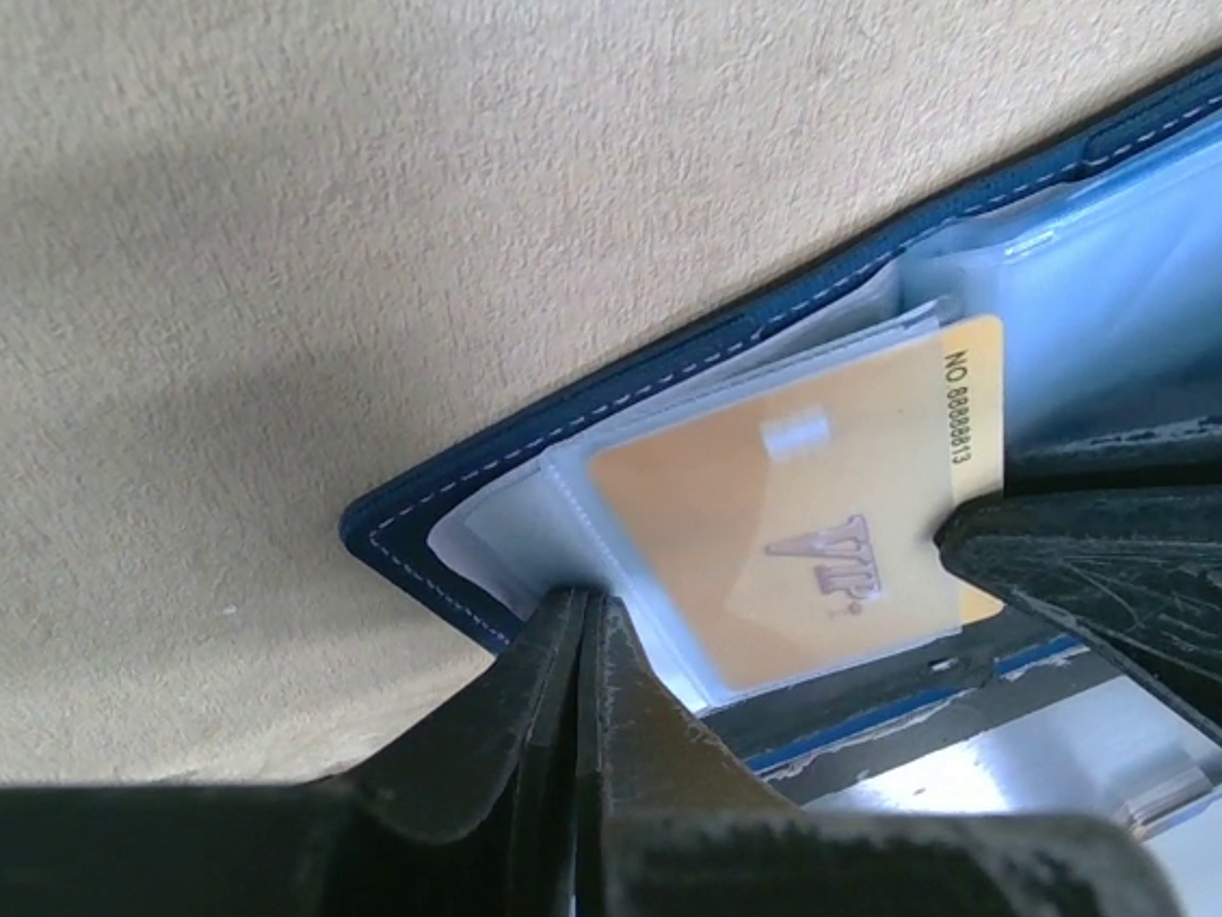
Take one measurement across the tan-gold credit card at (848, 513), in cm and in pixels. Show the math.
Actual span ≈ 5.4 cm
Opposite edges: (660, 582), (1001, 458)
Span in the image = sqrt((1001 - 660)^2 + (582 - 458)^2) = 363 px
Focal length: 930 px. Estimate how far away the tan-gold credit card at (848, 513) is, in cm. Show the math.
Depth = focal length * actual span / span in the image = 930 * 5.4 / 363 = 13.8 cm
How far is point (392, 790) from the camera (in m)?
0.072
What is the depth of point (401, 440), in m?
0.110
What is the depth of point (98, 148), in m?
0.072
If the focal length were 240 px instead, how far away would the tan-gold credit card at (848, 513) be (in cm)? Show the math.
Depth = focal length * actual span / span in the image = 240 * 5.4 / 363 = 3.6 cm
